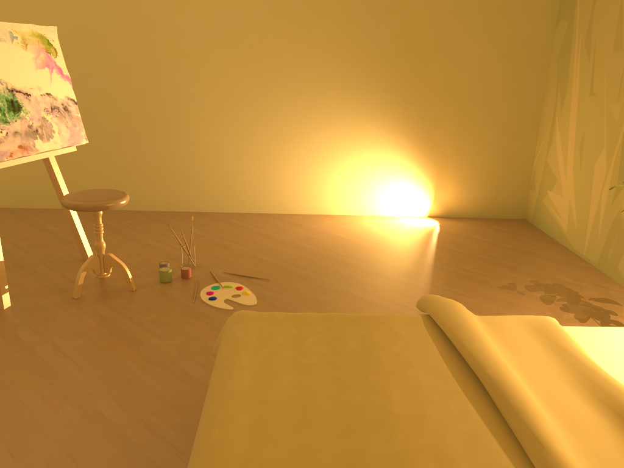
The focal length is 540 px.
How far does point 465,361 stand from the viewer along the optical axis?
5.52 feet

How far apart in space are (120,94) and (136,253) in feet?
4.91

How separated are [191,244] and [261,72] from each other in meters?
1.68

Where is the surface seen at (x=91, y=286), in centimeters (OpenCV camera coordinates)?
(-128, 31, 314)

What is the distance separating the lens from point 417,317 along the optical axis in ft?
6.37

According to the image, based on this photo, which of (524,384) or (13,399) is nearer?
(524,384)

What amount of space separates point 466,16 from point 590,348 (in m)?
3.26

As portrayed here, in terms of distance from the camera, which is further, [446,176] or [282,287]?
[446,176]

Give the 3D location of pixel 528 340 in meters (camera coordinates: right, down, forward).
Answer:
(0.73, 0.36, 1.82)

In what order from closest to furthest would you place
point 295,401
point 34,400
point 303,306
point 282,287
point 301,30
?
point 295,401
point 34,400
point 303,306
point 282,287
point 301,30

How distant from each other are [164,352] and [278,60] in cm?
274

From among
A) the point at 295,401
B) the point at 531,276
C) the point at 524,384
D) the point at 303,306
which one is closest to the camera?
the point at 295,401

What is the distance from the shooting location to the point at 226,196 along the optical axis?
4.70m

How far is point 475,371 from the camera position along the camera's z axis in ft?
5.09

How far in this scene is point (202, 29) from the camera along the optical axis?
14.0 feet

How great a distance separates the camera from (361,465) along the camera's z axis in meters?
1.22

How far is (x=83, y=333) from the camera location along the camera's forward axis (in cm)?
262

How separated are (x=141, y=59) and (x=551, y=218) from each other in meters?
3.54

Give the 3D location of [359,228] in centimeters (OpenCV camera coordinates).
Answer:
(39, -5, 442)

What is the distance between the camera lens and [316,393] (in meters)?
1.48

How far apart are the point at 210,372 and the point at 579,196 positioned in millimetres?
3022

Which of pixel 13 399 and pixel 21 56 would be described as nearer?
pixel 13 399

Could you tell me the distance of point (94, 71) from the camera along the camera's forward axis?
14.2ft
